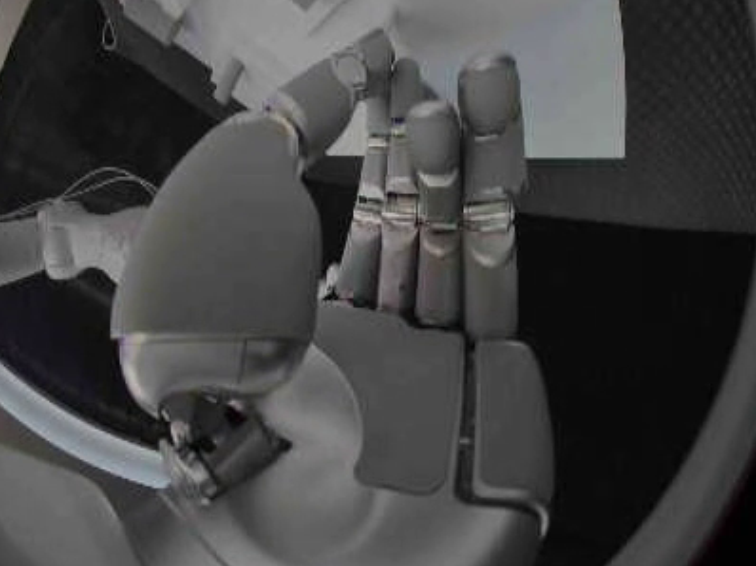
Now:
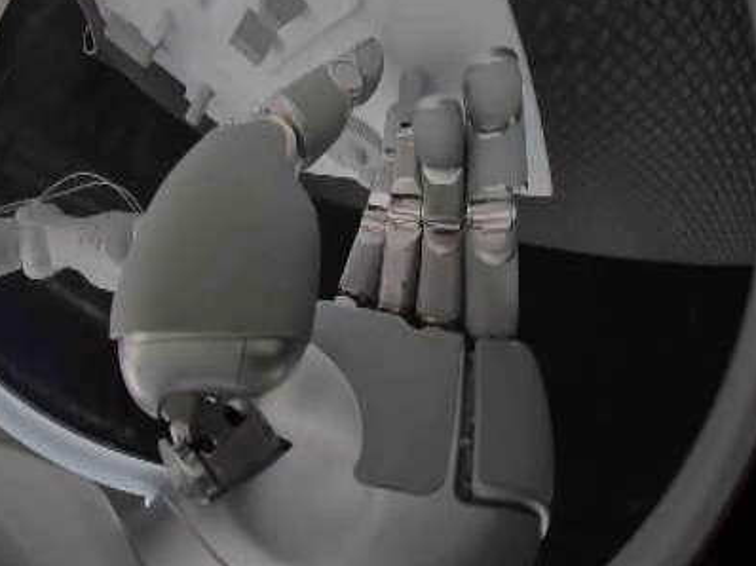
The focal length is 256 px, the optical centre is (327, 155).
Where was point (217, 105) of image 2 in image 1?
[247, 81]
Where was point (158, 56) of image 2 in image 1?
[181, 35]
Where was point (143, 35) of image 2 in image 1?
[164, 9]
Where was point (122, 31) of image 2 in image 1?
[141, 9]
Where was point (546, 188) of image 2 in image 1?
[617, 149]
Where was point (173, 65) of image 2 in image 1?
[197, 45]
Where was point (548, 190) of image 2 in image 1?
[618, 151]
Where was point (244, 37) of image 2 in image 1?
out of view
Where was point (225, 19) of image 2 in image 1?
out of view
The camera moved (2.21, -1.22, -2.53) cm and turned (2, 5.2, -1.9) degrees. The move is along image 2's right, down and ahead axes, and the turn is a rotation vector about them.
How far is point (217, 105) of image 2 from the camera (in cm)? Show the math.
In image 1: (247, 81)
Lens distortion: too large to triangulate
Depth by eye: about 29.4 cm
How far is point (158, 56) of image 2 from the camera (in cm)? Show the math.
In image 1: (181, 35)
Lens distortion: too large to triangulate
Depth by eye: about 29.0 cm
